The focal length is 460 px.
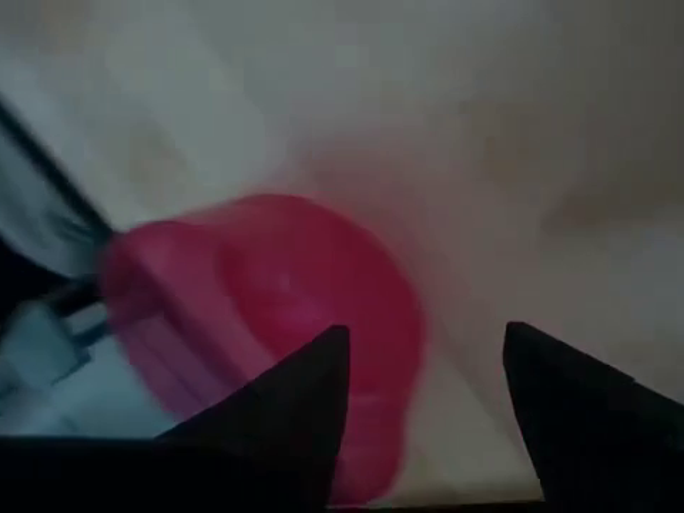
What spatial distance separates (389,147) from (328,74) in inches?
1.12

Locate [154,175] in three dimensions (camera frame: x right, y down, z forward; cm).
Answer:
(-8.1, -3.5, 20.9)

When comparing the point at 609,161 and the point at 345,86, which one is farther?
the point at 345,86

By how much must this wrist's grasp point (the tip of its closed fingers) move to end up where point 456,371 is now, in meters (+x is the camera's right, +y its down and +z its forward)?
(0.024, 0.026, 0.069)

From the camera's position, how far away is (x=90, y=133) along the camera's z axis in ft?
0.711

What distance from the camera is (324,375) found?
0.249 feet

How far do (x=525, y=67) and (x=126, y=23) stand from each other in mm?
142

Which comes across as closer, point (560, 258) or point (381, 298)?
point (560, 258)

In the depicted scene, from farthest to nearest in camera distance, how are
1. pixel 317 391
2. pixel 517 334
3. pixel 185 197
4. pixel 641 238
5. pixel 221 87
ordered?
pixel 185 197 → pixel 221 87 → pixel 641 238 → pixel 517 334 → pixel 317 391

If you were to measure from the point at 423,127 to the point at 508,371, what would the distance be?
0.072 m

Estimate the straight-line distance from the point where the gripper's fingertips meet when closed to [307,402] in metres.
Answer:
0.047

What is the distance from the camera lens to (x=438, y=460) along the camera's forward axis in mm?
214

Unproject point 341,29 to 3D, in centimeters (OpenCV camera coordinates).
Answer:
(0.0, -6.4, 13.1)

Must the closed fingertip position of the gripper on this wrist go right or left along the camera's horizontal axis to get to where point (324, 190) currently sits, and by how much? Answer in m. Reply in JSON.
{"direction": "left", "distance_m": 0.027}

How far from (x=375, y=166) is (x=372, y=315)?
0.055 metres

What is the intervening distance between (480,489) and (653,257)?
0.143 m

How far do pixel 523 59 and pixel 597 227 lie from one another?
0.049 metres

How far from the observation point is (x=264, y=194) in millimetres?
180

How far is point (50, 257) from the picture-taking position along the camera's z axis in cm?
65.6

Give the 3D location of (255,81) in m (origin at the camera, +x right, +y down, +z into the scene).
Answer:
(-0.028, -0.058, 0.155)

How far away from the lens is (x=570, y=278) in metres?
0.132

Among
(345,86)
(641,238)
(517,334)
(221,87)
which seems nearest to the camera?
(517,334)

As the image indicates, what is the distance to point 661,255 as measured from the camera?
11.5cm

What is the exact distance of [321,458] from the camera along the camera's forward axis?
0.249ft

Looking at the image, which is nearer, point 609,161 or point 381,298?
point 609,161

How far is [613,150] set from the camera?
109 millimetres

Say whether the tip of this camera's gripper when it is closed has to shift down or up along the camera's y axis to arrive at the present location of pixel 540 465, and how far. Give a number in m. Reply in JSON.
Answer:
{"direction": "down", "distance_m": 0.021}
